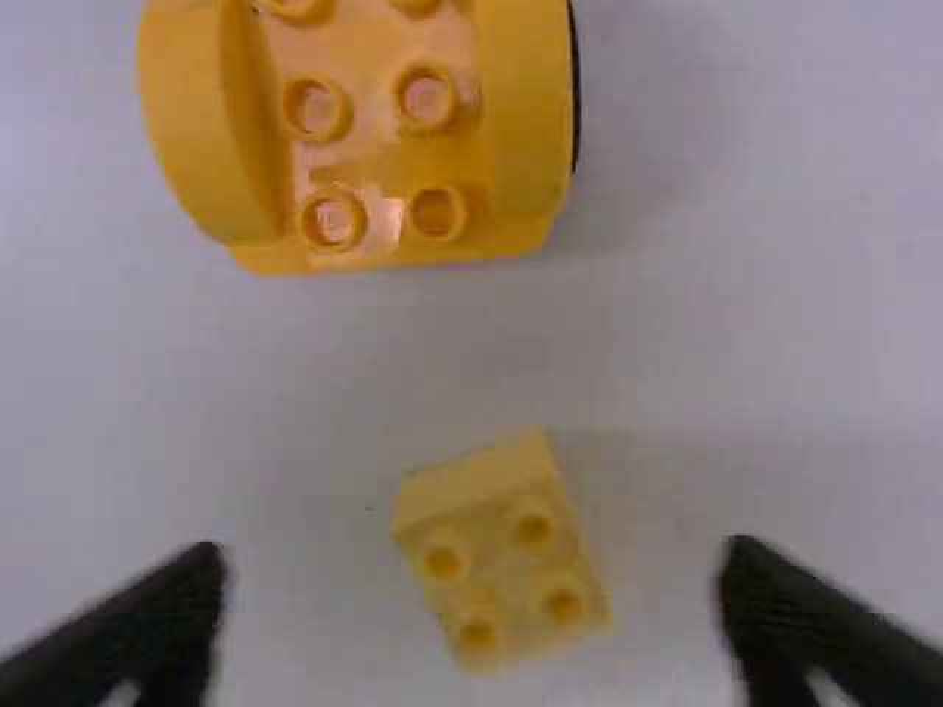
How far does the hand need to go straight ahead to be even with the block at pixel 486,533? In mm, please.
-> 5 millimeters
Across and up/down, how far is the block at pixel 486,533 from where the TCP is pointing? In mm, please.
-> right by 2 millimeters, up by 3 millimeters
